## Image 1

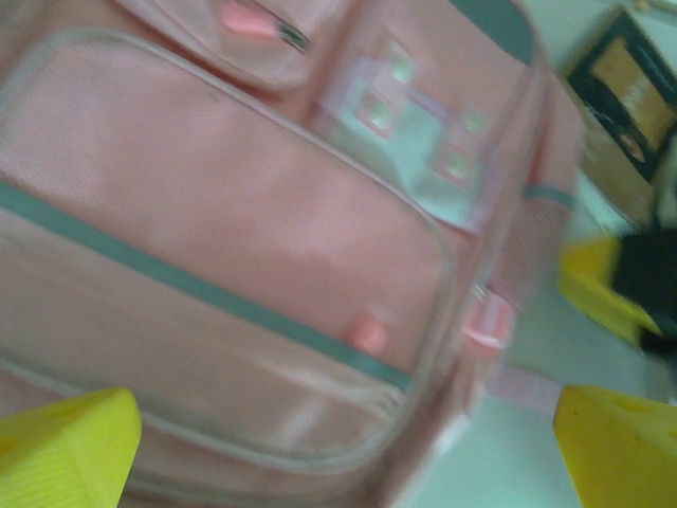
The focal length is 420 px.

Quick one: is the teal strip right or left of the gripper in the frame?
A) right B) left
A)

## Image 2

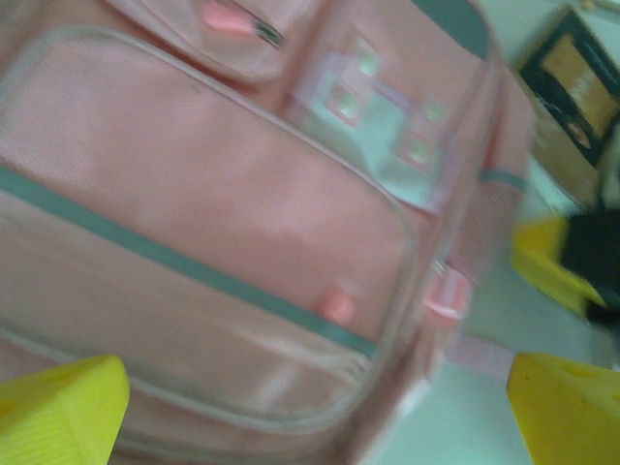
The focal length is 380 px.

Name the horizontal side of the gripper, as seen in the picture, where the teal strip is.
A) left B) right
B)

